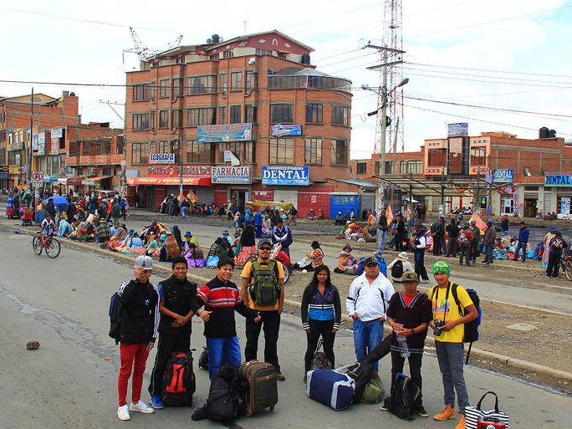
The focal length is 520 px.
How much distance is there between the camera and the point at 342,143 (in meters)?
50.8

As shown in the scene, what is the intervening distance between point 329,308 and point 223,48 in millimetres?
56209

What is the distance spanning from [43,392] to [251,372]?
254 centimetres

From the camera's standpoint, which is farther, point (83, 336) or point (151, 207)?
point (151, 207)

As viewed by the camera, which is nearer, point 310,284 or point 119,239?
point 310,284

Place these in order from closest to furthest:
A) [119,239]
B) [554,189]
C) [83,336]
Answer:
[83,336] → [119,239] → [554,189]

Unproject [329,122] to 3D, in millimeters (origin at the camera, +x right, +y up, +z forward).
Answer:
(4164, 8722, 49568)

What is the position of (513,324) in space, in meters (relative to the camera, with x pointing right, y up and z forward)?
(4.45, -2.15, 10.22)

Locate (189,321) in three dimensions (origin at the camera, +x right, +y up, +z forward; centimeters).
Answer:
(-111, -123, 603)

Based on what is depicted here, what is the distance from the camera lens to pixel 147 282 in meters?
5.70

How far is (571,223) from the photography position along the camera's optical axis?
47179mm

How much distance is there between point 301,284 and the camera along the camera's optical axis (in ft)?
46.2

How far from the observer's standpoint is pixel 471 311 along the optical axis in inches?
223

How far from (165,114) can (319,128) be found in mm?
18536

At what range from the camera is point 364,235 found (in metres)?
28.6

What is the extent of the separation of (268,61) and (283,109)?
5132 millimetres

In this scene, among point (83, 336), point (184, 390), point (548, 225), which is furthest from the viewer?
point (548, 225)

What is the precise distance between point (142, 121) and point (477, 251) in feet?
154

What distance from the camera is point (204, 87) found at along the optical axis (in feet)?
164

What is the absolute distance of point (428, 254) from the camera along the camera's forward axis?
924 inches

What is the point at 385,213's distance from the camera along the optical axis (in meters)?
24.8

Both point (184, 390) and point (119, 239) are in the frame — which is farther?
point (119, 239)

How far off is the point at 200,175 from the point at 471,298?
50377 mm
